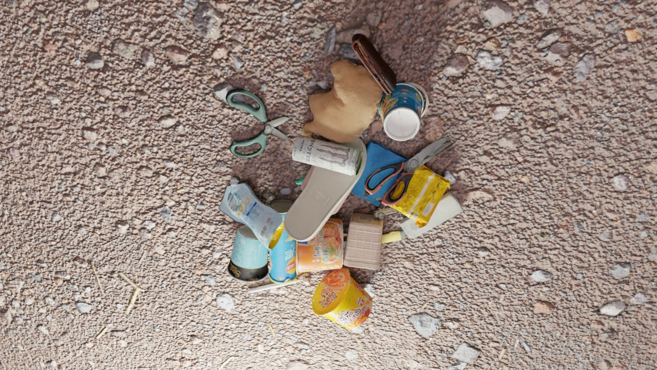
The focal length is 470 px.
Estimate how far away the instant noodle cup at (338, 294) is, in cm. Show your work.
Edge pixels: (316, 286), (370, 311)
Real span ≈ 15.6 cm
Span in pixels = √((370 − 316)² + (311 − 286)²) = 60 px
Distance = focal length × real span / span in pixels = 470 × 15.6 / 60 = 122.2 cm
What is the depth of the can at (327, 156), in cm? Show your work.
Edge pixels: (292, 145), (360, 164)
Real span ≈ 15.1 cm
Span in pixels = √((360 − 292)² + (164 − 145)²) = 71 px
Distance = focal length × real span / span in pixels = 470 × 15.1 / 71 = 100.0 cm
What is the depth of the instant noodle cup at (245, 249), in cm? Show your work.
Edge pixels: (246, 225), (246, 281)
Real span ≈ 14.2 cm
Span in pixels = 281 − 225 = 56 px
Distance = focal length × real span / span in pixels = 470 × 14.2 / 56 = 119.2 cm
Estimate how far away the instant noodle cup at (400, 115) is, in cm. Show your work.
Edge pixels: (403, 82), (403, 141)
Real span ≈ 11.9 cm
Span in pixels = 141 − 82 = 59 px
Distance = focal length × real span / span in pixels = 470 × 11.9 / 59 = 94.8 cm
